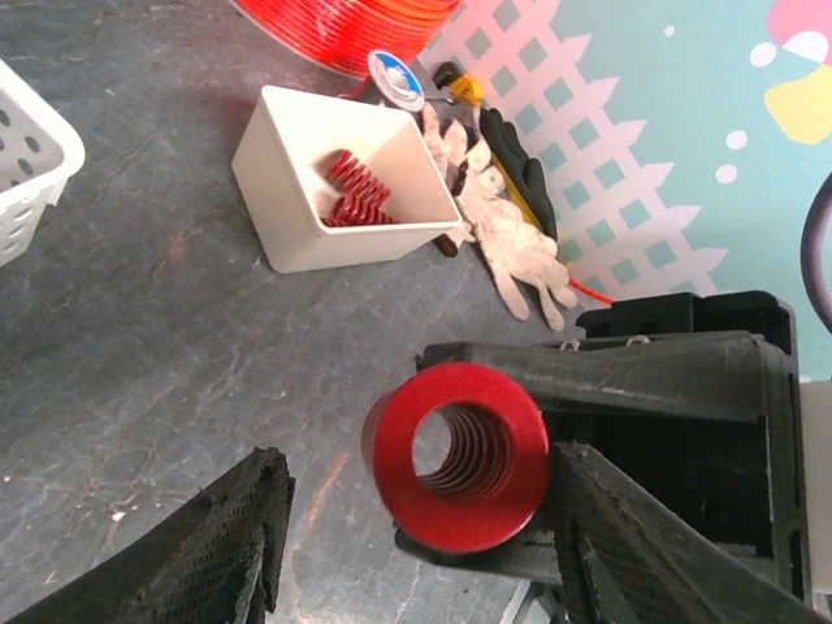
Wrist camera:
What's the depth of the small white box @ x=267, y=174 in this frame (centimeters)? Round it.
33 centimeters
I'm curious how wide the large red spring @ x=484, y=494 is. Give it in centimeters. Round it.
3 centimeters
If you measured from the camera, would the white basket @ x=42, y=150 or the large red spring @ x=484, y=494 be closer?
the large red spring
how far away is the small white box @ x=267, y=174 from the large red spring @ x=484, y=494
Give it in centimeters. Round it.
30 centimeters
